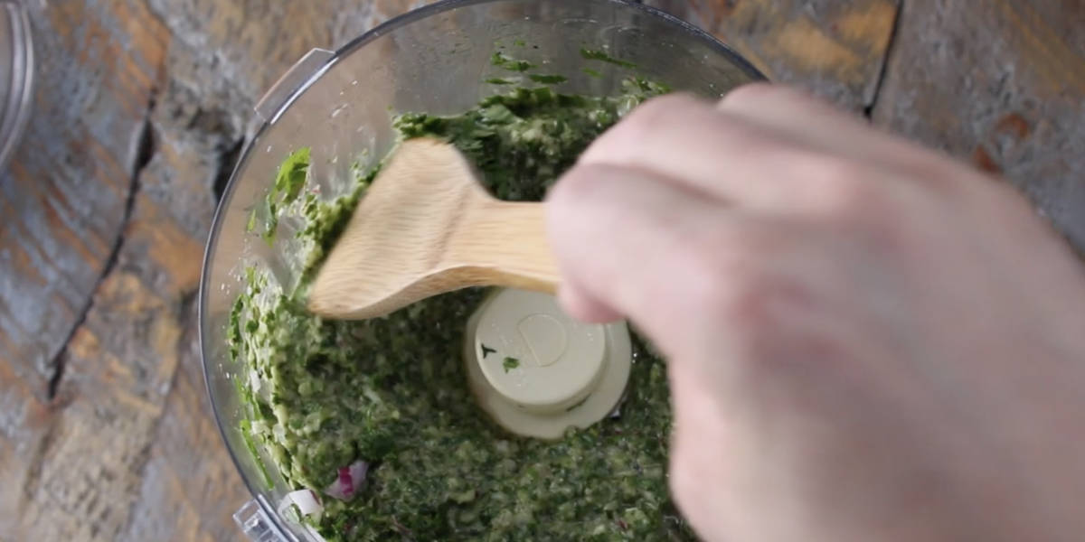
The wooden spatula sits 16.4 in from the camera.
